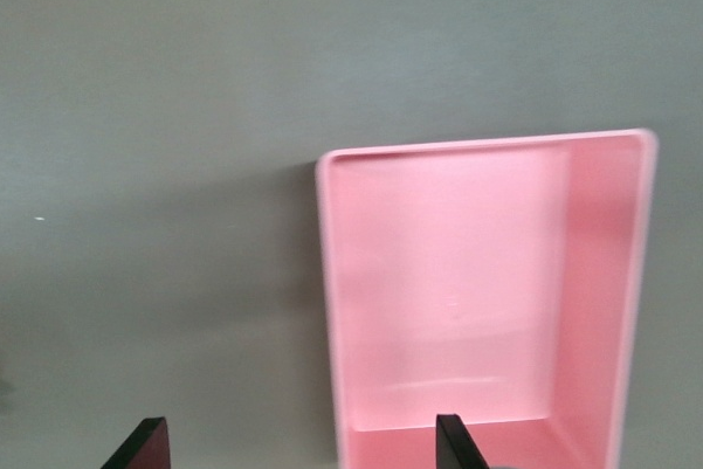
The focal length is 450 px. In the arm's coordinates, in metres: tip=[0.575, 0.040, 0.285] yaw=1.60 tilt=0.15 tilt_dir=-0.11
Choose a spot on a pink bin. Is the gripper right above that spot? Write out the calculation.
Pink bin: at (484, 259)
Spot straight below the gripper: (324, 242)
Offset right in the picture ≈ 0.158 m
Offset up in the picture ≈ -0.018 m
Picture right, in the arm's axes = (cos(yaw), sin(yaw)) = (cos(1.60), sin(1.60)) = (-0.029, 1.000)
Picture up, in the arm's axes = (-sin(yaw), cos(yaw)) = (-1.000, -0.029)
Move = offset right · picture right + offset up · picture up = 0.158 · (-0.029, 1.000) + (-0.018) · (-1.000, -0.029) = (0.013, 0.159) m
Target = tip + move = (0.575, 0.040) + (0.013, 0.159) = (0.588, 0.199) m
Length of the move = √(0.013² + 0.159²) = 0.160 m
Lined up (within 0.02 m)? 0.160 ≥ 0.02, so no
